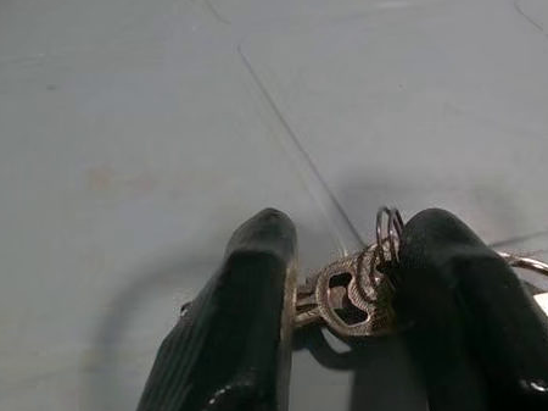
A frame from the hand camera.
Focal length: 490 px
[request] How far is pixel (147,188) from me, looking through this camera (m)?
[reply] 0.117 m.
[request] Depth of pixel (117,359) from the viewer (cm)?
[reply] 10.1 cm.
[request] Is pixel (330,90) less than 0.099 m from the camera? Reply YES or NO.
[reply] NO.
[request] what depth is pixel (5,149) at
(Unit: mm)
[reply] 128 mm.
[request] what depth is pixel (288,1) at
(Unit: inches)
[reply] 6.9 in.
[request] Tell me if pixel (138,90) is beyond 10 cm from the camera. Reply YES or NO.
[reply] YES.
